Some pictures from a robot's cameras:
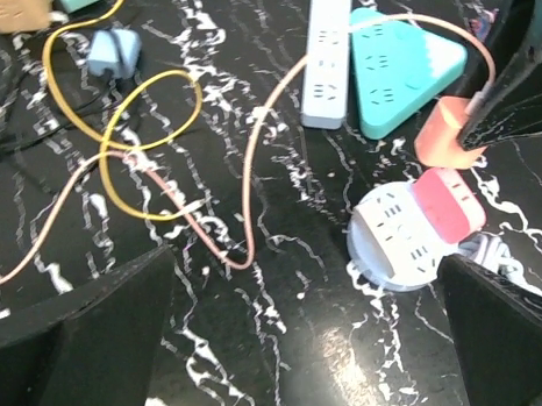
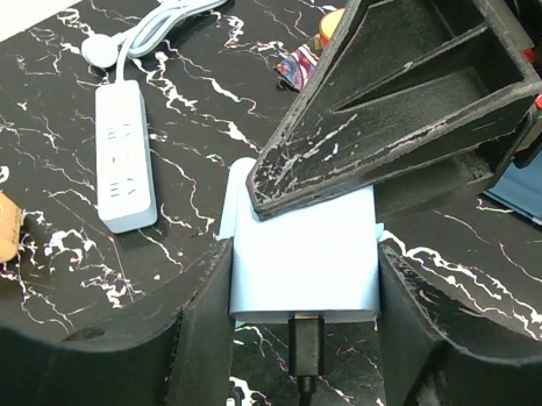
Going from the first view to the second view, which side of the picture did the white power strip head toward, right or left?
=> Left
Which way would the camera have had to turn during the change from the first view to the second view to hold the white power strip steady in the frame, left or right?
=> Left
